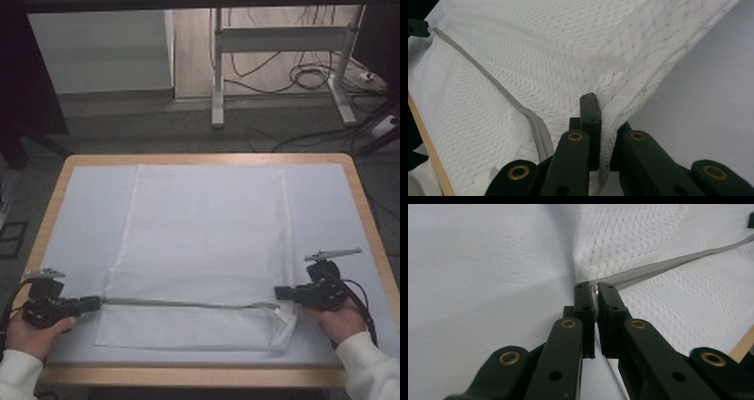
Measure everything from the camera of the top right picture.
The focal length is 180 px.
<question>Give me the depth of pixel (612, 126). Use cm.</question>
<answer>It's 8.0 centimetres away.</answer>
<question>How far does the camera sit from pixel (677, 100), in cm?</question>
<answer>Depth: 11.8 centimetres.</answer>
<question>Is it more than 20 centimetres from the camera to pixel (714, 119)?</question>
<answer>no</answer>
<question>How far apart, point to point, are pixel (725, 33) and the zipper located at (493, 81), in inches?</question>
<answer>They're about 8.1 inches apart.</answer>
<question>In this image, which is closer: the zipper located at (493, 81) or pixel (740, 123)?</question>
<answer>It's pixel (740, 123).</answer>
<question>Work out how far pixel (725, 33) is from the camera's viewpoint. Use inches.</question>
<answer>Its depth is about 4.8 inches.</answer>
